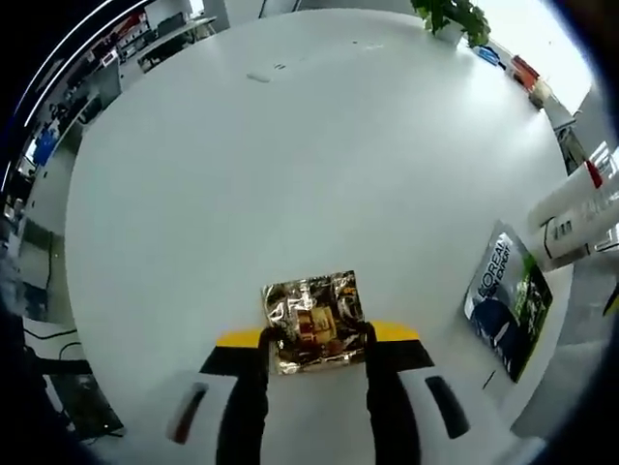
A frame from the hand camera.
Input: The surface at (x=372, y=331) and the surface at (x=375, y=141): which is further from the camera?
Output: surface at (x=375, y=141)
Input: Let me know the depth of the surface at (x=370, y=134). (Unit: cm) Number only.
Output: 17.5
Input: Now find how far the surface at (x=306, y=124) is from the surface at (x=370, y=134). (Unit: cm) Number only.
Output: 6.3
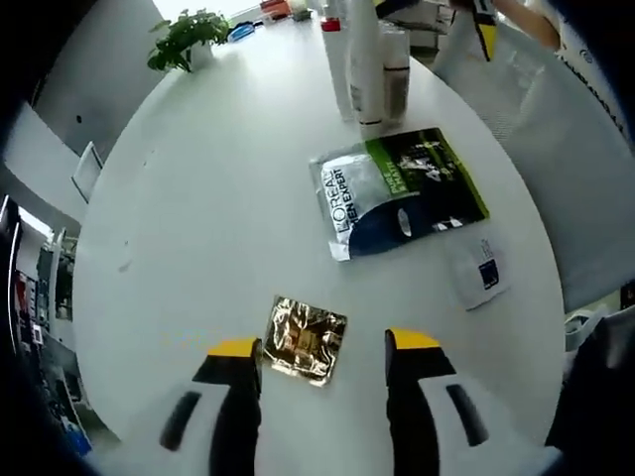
Input: The surface at (x=405, y=293) and the surface at (x=278, y=106): which is further from the camera?
Output: surface at (x=278, y=106)
Input: Let me know the depth of the surface at (x=191, y=258). (Unit: cm) Number only.
Output: 20.2
Input: Now find how far the surface at (x=285, y=84) is from the surface at (x=278, y=106). (Unit: cm) Number only.
Output: 7.4
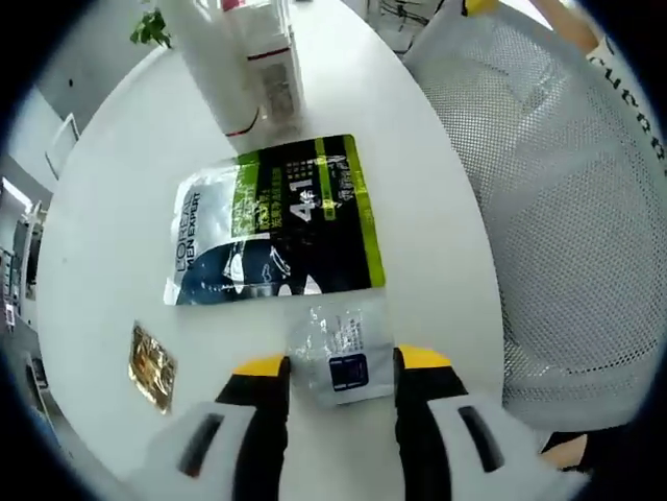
Input: The surface at (x=186, y=183) and the surface at (x=236, y=127): which is further from the camera?
Output: surface at (x=186, y=183)
Input: Let me know the depth of the surface at (x=189, y=262). (Unit: cm) Number only.
Output: 13.5
Input: Now find how far the surface at (x=500, y=207) is from the surface at (x=417, y=92). (Unit: cm) Number only.
Output: 15.1
